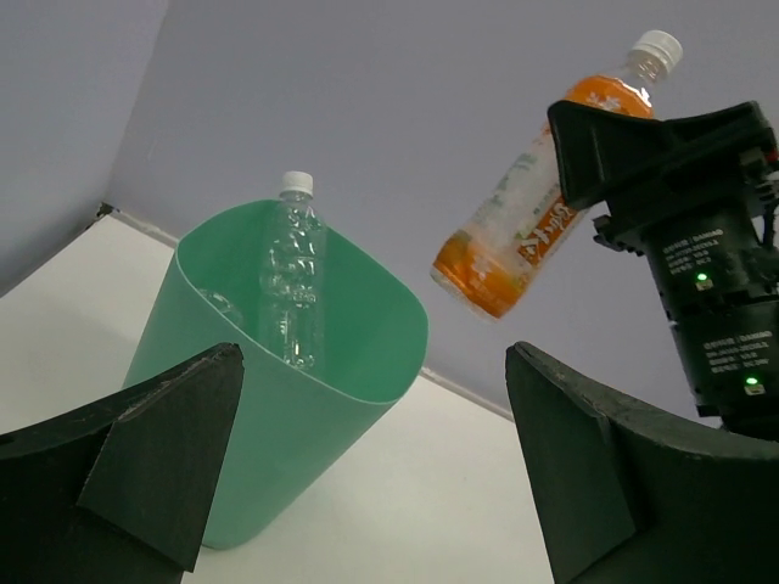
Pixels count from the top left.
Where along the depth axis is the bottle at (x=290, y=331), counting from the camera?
Close to 43.7cm.
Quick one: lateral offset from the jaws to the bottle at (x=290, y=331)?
Maybe 8.8cm left.
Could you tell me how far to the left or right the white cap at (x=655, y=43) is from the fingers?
17.1cm right, more or less.
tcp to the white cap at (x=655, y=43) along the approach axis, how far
The white cap at (x=655, y=43): 22.9cm.
